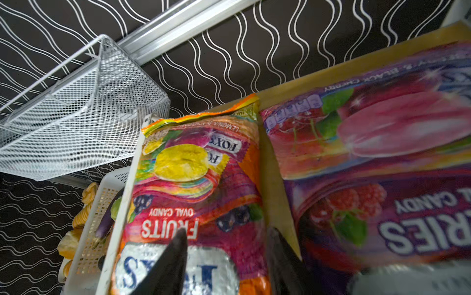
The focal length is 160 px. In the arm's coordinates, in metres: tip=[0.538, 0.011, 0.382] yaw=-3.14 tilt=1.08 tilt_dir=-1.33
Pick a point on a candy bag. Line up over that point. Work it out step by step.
Candy bag: at (199, 179)
Where the gripper would land: (232, 238)
Error right in the picture ≈ -0.022 m
Error up in the picture ≈ 0.036 m
Picture right, in the arm's axes = (cos(yaw), sin(yaw)) = (cos(-3.14), sin(-3.14)) = (-1.000, -0.002)
Picture up, in the arm's axes = (-sin(yaw), cos(yaw)) = (0.002, -1.000)
Move = error right · picture right + error up · picture up = -0.022 · (-1.000, -0.002) + 0.036 · (0.002, -1.000) = (0.022, -0.036) m
New position = tip + move = (0.538, 0.011) + (0.022, -0.036) = (0.560, -0.025) m
Distance to move = √(0.022² + (-0.036)²) = 0.042 m
Lined up already (within 0.02 m)? 0.042 ≥ 0.02, so no
